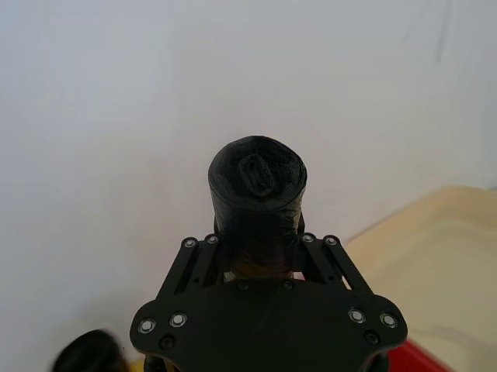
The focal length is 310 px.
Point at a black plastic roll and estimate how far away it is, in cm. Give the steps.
Location: (258, 177)
Edge pixels: (213, 207), (300, 207)
Apparent size = 300 − 213 = 87 px
Actual size ≈ 4.1 cm
Depth = focal length × actual size / apparent size = 310 × 4.1 / 87 = 14.6 cm
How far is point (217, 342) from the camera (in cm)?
9.7
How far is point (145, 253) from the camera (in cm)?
28.3
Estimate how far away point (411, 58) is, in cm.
40.6
